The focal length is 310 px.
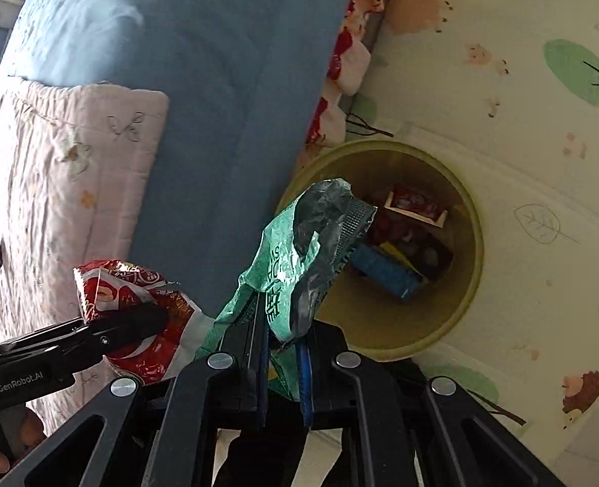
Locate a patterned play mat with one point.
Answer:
[558,135]

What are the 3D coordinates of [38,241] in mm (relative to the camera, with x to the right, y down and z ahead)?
(-317, 3, 282)

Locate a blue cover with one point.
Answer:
(188, 33)

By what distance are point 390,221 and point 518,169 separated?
295mm

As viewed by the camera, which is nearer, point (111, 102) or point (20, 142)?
point (111, 102)

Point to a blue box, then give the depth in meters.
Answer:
(386,270), 0.553 meters

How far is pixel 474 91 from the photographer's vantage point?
512mm

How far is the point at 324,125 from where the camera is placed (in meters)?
0.491

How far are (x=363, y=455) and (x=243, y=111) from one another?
0.344 metres

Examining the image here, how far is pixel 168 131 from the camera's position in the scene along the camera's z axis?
26.2 cm

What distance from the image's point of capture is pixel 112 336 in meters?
0.135

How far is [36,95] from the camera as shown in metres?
0.299

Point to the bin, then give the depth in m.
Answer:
(473,288), 0.322 m

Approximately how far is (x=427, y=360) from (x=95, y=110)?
0.706m

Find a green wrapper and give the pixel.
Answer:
[300, 257]

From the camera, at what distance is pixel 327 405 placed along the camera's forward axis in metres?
0.068

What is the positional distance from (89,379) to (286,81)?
0.466m

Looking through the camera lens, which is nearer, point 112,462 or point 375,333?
point 112,462

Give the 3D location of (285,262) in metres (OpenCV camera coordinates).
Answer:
(-0.004, 0.006, 0.100)

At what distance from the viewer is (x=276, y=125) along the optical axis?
0.382 m

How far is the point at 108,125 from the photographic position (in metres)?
0.222

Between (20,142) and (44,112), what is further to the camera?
(20,142)
